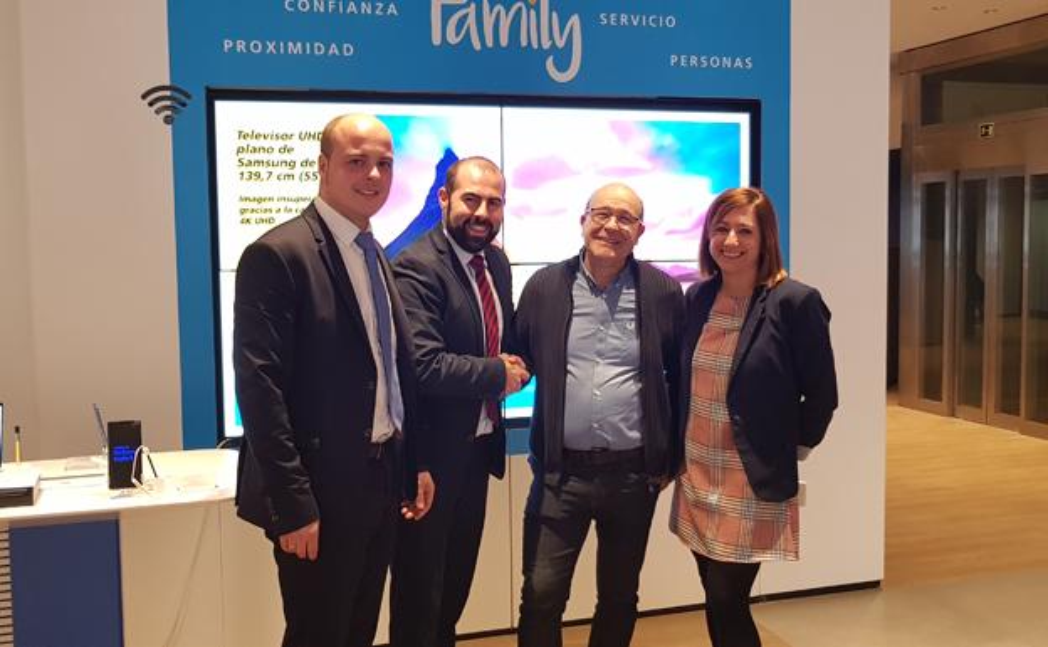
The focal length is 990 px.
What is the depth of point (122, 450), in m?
2.951
